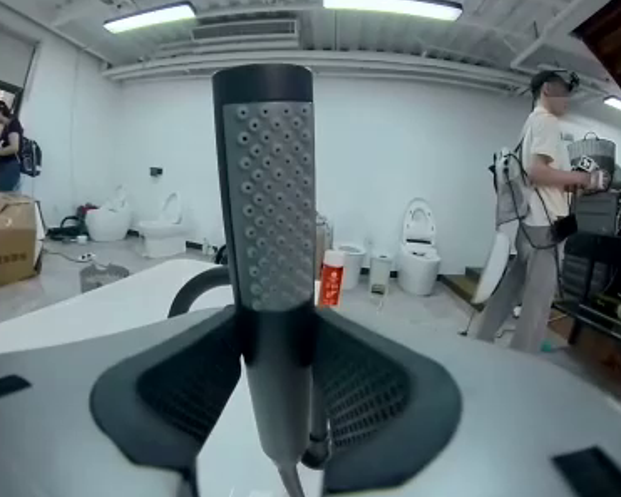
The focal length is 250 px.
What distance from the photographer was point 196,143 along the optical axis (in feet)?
13.264

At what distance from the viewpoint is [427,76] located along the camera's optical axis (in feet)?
11.269

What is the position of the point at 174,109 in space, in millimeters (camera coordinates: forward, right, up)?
(3914, -2591, 2600)

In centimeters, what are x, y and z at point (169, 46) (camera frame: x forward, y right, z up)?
(311.6, -245.7, 354.1)

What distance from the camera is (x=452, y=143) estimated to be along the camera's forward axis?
3.851 metres

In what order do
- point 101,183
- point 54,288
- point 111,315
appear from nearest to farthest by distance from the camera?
point 111,315 → point 54,288 → point 101,183

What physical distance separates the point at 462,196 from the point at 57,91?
7.351 meters

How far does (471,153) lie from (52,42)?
7.652 metres

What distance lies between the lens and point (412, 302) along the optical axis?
10.891 feet

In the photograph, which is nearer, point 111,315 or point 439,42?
point 111,315

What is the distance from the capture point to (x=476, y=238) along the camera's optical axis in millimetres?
4197

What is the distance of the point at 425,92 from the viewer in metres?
3.679

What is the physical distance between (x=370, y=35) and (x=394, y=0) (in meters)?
1.466

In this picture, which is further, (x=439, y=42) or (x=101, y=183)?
(x=101, y=183)

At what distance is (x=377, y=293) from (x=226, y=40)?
14.372 ft

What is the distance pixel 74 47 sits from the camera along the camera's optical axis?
2434mm

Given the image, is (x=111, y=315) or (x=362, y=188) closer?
(x=111, y=315)

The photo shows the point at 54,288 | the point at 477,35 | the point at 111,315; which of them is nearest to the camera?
the point at 111,315

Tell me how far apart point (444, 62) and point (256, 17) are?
9.659ft

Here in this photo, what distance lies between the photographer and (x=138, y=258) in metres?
3.317

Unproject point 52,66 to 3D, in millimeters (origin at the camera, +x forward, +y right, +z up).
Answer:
(2201, -4390, 2875)

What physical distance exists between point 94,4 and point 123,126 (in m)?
2.704

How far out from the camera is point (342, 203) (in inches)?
162.73
